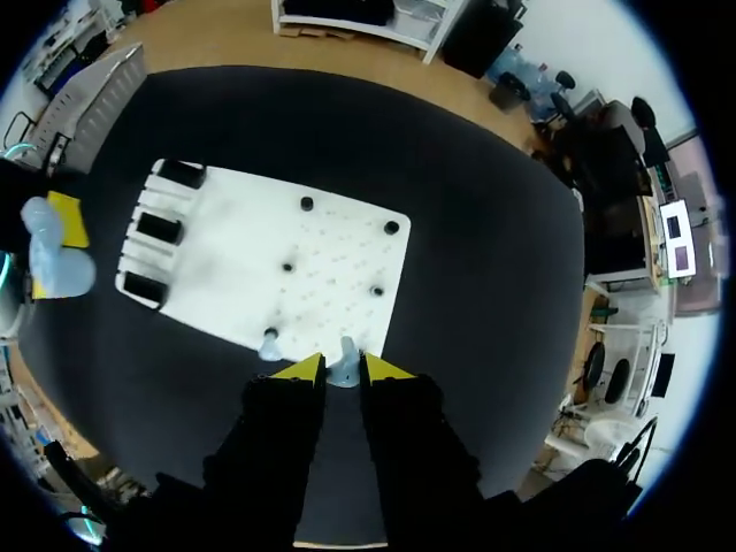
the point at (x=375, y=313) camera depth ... 22.0 centimeters
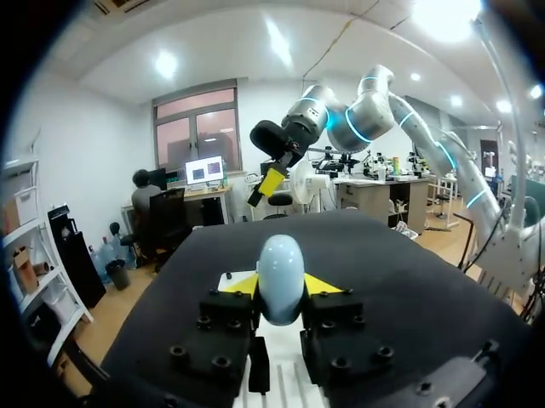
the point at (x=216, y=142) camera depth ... 267.2 centimeters
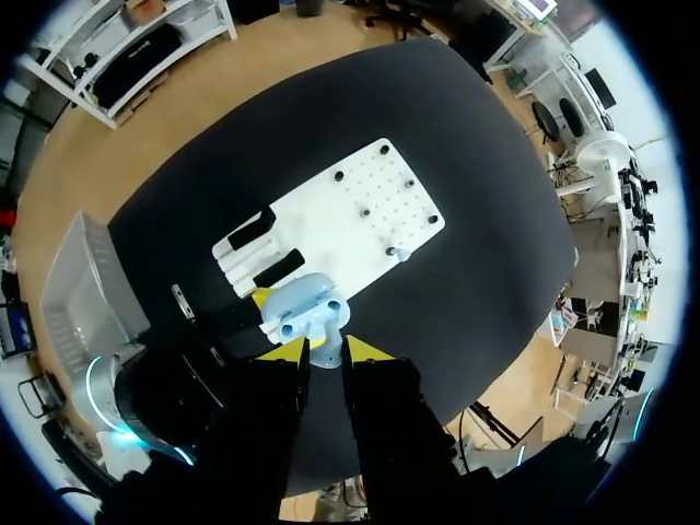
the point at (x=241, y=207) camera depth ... 29.3 centimeters
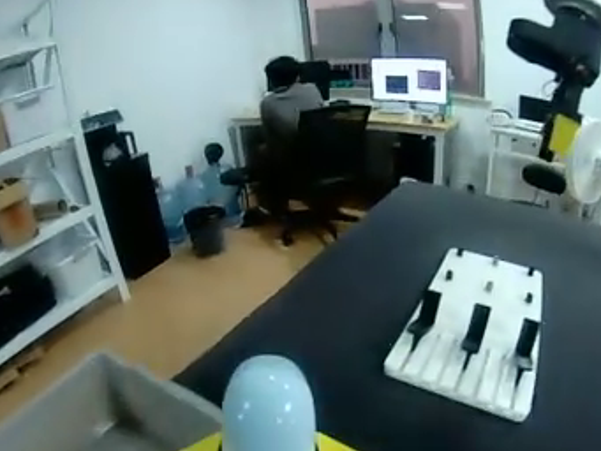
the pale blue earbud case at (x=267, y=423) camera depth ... 8.1 centimeters
